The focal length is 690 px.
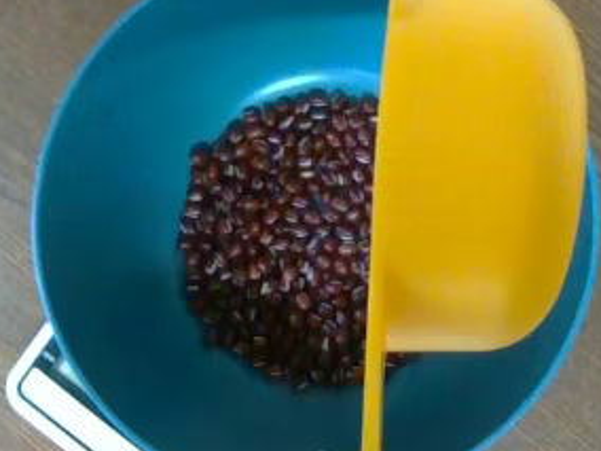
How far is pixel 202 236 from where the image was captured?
10.54 inches

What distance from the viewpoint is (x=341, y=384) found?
25.5 cm

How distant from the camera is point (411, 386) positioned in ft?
0.809

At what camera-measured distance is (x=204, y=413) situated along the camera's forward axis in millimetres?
231

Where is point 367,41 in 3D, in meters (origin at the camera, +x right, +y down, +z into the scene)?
(0.026, -0.068, 0.256)

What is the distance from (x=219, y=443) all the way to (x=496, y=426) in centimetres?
8.6

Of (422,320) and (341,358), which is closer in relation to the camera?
(422,320)

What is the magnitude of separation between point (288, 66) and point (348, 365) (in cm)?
11.5

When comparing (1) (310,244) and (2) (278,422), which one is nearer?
(2) (278,422)

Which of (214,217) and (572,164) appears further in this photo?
(214,217)

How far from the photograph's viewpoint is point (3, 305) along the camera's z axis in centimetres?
31.9

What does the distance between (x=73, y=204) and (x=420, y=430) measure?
132 millimetres

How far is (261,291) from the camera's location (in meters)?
0.260

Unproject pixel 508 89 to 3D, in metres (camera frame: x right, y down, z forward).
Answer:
(0.031, -0.020, 0.098)

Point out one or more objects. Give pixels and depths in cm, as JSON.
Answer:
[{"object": "yellow scoop", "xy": [479, 159], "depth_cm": 9.7}, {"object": "bowl", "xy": [117, 178], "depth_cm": 24.4}]

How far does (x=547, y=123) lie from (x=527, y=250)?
1.9 cm

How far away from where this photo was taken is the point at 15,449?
0.312 m

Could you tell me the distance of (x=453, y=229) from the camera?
0.319ft
